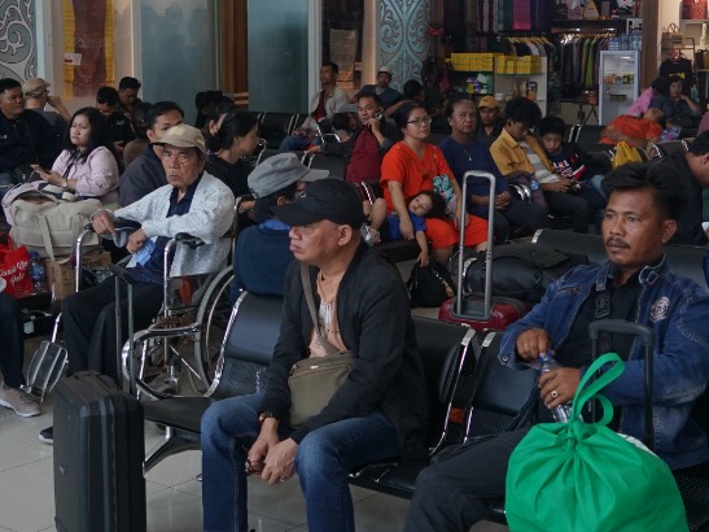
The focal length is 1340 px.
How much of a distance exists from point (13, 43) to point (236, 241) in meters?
7.66

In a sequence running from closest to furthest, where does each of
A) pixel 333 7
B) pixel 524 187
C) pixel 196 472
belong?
pixel 196 472 < pixel 524 187 < pixel 333 7

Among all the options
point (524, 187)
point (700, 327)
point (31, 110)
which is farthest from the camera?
point (31, 110)

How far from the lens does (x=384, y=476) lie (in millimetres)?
3757

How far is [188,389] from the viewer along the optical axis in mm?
6384

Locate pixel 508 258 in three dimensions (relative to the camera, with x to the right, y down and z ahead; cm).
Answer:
(72, -3, 621)

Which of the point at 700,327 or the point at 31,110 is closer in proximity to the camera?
the point at 700,327

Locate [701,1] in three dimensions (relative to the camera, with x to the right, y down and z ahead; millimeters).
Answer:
(4305, -3270, 16466)

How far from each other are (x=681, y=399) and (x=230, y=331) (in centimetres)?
172

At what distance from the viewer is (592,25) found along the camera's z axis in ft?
56.3

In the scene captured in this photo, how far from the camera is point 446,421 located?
4.00 meters

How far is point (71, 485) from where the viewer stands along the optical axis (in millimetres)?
4057

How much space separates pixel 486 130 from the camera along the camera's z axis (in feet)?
37.4

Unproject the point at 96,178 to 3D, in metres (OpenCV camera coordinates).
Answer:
(-1.45, -0.49, 7.53)

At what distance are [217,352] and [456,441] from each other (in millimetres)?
2447

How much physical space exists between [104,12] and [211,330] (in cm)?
775

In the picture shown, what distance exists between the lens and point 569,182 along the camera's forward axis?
848 centimetres

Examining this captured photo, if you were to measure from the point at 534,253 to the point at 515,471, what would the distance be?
323cm

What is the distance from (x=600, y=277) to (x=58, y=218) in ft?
11.7

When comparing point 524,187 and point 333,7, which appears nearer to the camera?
point 524,187

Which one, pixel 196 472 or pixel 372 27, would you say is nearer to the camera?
pixel 196 472

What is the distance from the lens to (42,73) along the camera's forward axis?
41.7ft

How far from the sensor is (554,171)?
8632 mm
